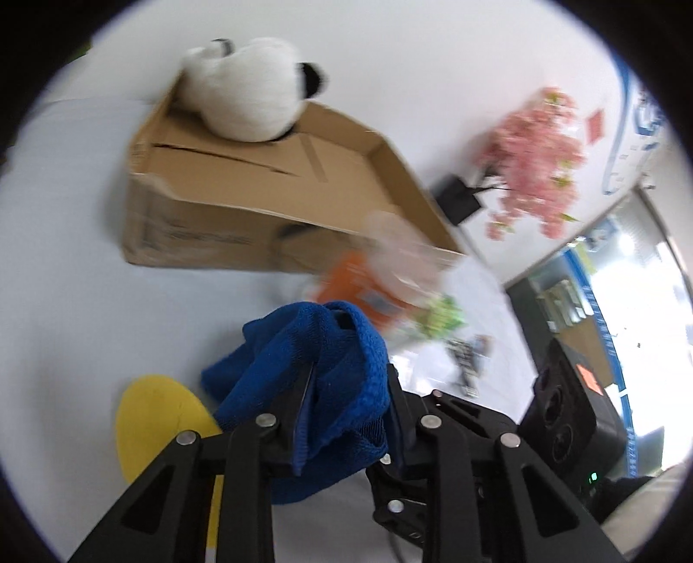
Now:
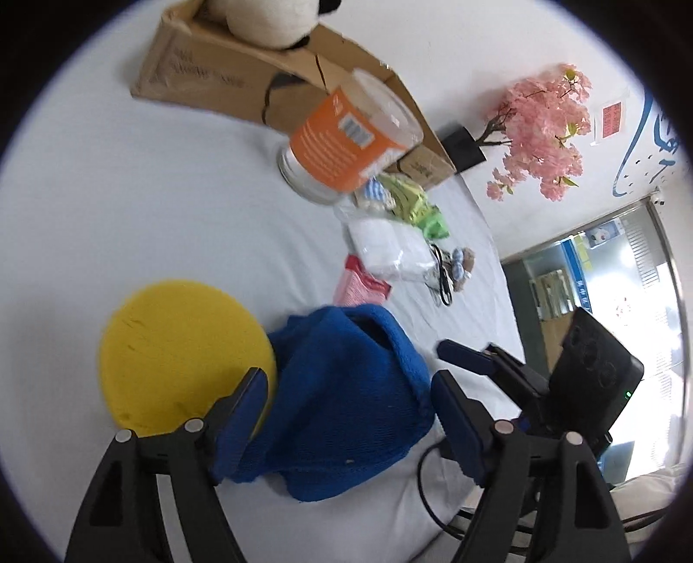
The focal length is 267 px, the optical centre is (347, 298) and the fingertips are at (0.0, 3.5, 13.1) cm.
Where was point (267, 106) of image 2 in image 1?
[276, 256]
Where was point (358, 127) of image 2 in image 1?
[382, 300]
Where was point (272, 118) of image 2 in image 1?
[283, 264]
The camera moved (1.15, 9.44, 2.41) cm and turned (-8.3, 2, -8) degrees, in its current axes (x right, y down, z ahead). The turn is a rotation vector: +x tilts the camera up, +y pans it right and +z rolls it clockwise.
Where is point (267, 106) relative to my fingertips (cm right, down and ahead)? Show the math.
Same point in image 1: (276, 256)
Lens distortion: too large to triangulate
Depth by eye ≈ 18.1 cm
Right of the camera ≈ -7.0 cm
Down from the camera ≈ -16.8 cm
From the fingertips = (right, down, depth) - fingertips = (-7.0, -16.8, 18.1) - (0.0, 3.5, 13.1) = (-7.0, -20.3, 5.0) cm
Between the fingers? no
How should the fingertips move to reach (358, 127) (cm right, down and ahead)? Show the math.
Same point in image 1: (382, 300)
Lens distortion: too large to triangulate
Depth by eye ≈ 15.2 cm
Right of the camera ≈ 0.7 cm
Down from the camera ≈ -11.5 cm
From the fingertips = (right, down, depth) - fingertips = (0.7, -11.5, 15.2) - (0.0, 3.5, 13.1) = (0.7, -15.0, 2.1) cm
Between the fingers? no
